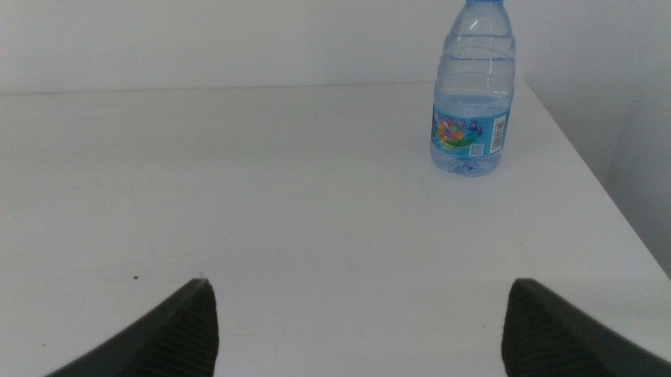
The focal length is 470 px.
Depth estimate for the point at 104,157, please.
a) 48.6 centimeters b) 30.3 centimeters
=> a) 48.6 centimeters
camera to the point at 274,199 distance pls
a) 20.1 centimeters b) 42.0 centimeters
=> b) 42.0 centimeters
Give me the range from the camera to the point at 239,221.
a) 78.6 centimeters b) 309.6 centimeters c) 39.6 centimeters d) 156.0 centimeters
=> c) 39.6 centimeters
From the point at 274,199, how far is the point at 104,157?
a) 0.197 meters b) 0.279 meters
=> a) 0.197 meters
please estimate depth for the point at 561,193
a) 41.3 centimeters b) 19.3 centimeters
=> a) 41.3 centimeters
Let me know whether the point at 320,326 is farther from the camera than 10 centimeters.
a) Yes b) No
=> a) Yes
